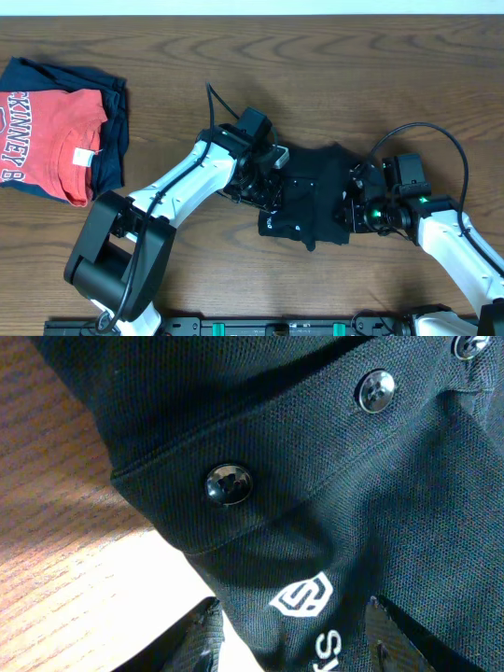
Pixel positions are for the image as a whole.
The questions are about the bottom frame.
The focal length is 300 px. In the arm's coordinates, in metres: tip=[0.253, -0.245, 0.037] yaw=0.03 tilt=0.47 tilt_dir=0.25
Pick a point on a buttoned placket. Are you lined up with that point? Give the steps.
Buttoned placket: pixel (273, 457)
Spot straight below the gripper: (285, 602)
Error right in the image ~ -0.005 m
Error up in the image ~ 0.049 m
Image right, in the arm's axes = (cos(yaw), sin(yaw)) = (cos(0.03), sin(0.03)) = (1.000, 0.030)
Image up, in the arm's axes = (-sin(yaw), cos(yaw)) = (-0.030, 1.000)
Move = error right * image right + error up * image up = -0.005 * (1.000, 0.030) + 0.049 * (-0.030, 1.000) = (-0.006, 0.049) m
Target = tip + move = (0.253, -0.245) + (-0.006, 0.049) = (0.247, -0.196) m
Distance to move = sqrt((-0.006)**2 + 0.049**2) = 0.049 m
Lined up (within 0.02 m)? 0.049 >= 0.02, so no
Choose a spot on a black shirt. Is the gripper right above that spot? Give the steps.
Black shirt: pixel (424, 523)
Spot straight below the gripper: (285, 602)
Error right in the image ~ 0.048 m
Error up in the image ~ 0.024 m
Image right, in the arm's axes = (cos(yaw), sin(yaw)) = (cos(0.03), sin(0.03)) = (1.000, 0.030)
Image up, in the arm's axes = (-sin(yaw), cos(yaw)) = (-0.030, 1.000)
Move = error right * image right + error up * image up = 0.048 * (1.000, 0.030) + 0.024 * (-0.030, 1.000) = (0.047, 0.025) m
Target = tip + move = (0.253, -0.245) + (0.047, 0.025) = (0.300, -0.220) m
Distance to move = sqrt(0.047**2 + 0.025**2) = 0.053 m
Lined up (within 0.02 m)? 0.053 >= 0.02, so no
